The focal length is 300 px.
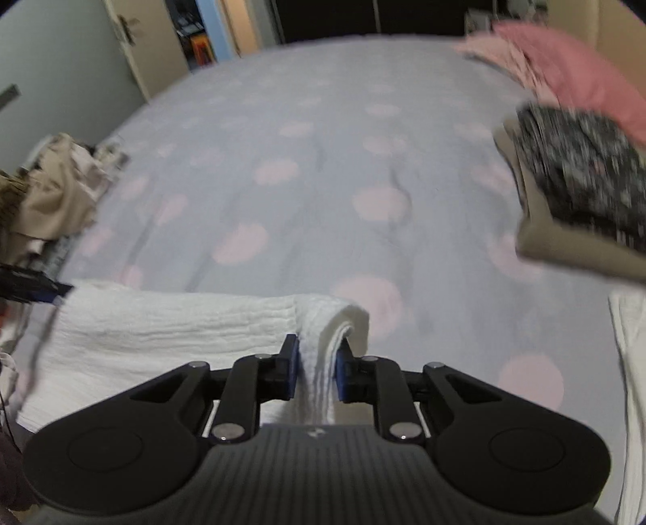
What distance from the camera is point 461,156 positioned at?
0.403 metres

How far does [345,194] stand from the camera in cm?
38.6

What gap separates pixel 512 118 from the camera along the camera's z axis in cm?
35.9

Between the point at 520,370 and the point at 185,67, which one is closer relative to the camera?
the point at 520,370

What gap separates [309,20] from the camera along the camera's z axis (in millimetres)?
1566

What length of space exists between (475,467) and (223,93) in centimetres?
100.4

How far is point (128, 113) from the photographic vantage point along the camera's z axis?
1.494 metres

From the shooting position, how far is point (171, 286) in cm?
33.7

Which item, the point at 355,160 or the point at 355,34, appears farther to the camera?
the point at 355,34

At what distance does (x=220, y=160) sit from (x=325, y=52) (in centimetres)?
78.5

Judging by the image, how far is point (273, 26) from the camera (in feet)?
5.234

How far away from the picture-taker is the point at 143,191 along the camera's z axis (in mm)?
495

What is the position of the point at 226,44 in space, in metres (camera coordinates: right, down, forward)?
(-0.958, -2.336, 2.328)

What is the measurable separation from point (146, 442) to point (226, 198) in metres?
0.415

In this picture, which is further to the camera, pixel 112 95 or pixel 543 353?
pixel 112 95

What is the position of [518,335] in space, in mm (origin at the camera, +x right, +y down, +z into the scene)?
(187, 59, 233)

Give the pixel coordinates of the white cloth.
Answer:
(170, 335)

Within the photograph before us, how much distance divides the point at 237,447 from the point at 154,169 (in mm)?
646
